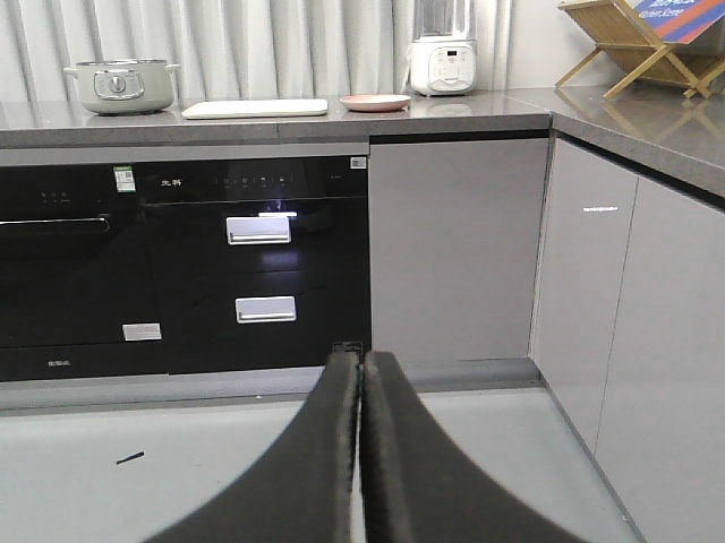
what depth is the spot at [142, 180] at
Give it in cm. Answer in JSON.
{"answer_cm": 142.0}
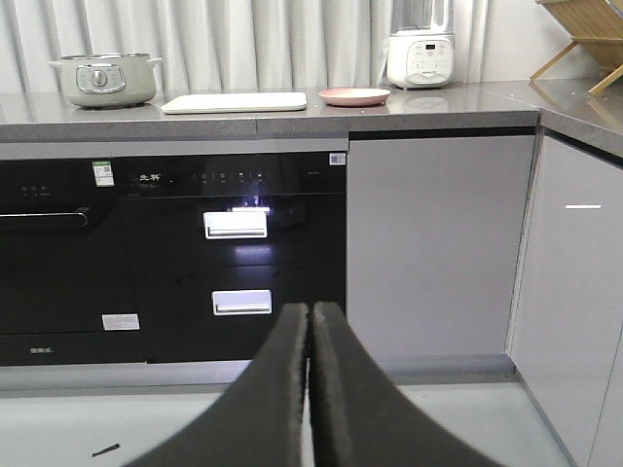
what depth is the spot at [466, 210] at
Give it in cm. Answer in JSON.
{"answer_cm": 125.9}
